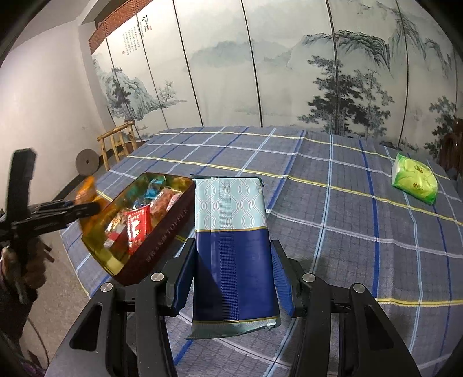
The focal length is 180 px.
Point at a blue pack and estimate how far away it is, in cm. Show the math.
Position in the image: (231, 255)
Opposite edges: (197, 257), (271, 259)
Apparent span = sqrt((271 - 197)^2 + (259 - 257)^2) = 74 px
Physical span ≈ 4.6 cm
Depth = focal length * physical span / apparent span = 180 * 4.6 / 74 = 11.2 cm
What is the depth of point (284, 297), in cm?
7.7
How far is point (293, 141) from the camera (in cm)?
50.7
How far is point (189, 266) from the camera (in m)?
0.093
